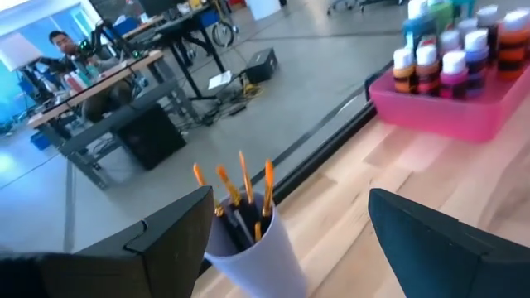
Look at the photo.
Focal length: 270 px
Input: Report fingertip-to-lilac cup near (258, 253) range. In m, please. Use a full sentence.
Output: The distance from the fingertips to the lilac cup near (258, 253) is 0.131 m.
